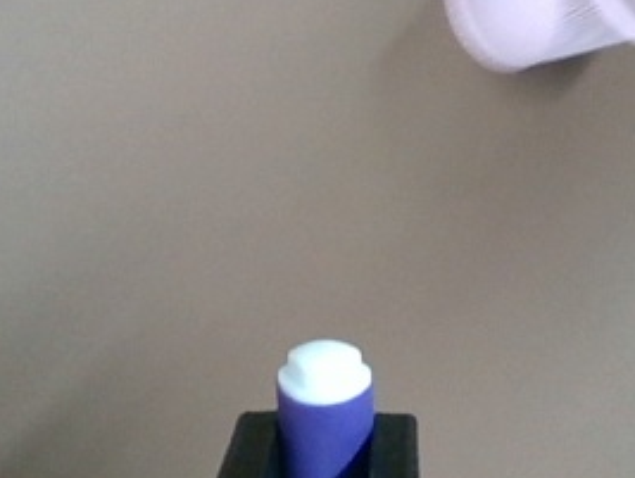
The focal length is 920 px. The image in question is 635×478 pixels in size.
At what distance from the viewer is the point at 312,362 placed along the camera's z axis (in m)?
0.151

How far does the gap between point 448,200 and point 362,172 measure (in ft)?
0.179

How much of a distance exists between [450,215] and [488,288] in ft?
0.145

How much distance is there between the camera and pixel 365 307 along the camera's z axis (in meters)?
0.437

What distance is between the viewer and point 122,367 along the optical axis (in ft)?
1.227

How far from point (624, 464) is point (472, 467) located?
4.51 inches

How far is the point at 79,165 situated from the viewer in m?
0.367

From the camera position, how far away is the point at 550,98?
1.688 ft

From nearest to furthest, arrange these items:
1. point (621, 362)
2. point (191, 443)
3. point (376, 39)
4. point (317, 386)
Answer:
1. point (317, 386)
2. point (191, 443)
3. point (376, 39)
4. point (621, 362)

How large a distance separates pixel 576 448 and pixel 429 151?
18.3 cm

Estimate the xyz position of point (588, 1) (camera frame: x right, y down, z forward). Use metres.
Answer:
(0.122, -0.106, 0.397)

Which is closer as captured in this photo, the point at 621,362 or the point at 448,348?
the point at 448,348

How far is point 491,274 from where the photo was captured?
0.481 meters

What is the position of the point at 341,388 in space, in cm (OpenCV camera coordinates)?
(0.4, 2.3, 15.0)

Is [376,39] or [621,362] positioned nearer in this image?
[376,39]

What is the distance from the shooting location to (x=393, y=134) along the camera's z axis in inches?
17.79

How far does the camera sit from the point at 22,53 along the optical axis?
14.06 inches

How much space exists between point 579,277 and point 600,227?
0.116 ft

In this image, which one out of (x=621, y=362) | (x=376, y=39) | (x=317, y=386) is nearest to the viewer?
(x=317, y=386)

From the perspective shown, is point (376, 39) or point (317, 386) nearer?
point (317, 386)

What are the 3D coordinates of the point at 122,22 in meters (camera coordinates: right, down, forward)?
(-0.080, -0.090, 0.379)

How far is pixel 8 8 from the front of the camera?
1.162 feet
